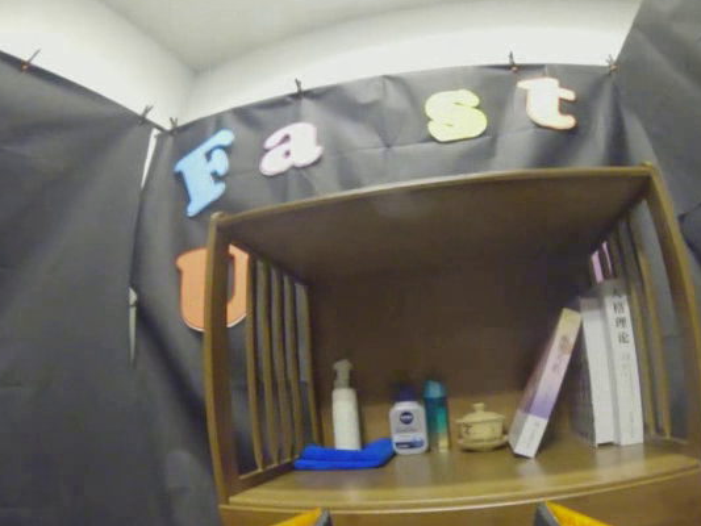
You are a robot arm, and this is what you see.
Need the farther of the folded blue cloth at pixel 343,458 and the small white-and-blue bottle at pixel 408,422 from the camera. small white-and-blue bottle
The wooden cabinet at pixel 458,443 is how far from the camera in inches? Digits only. 24.8
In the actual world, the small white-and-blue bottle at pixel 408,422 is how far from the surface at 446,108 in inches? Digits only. 44.8
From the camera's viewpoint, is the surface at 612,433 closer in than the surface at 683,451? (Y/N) N
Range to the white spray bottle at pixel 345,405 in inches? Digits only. 27.1
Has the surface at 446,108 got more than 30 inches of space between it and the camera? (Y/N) Y
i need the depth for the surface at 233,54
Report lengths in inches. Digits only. 83.2
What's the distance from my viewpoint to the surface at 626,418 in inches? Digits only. 17.3
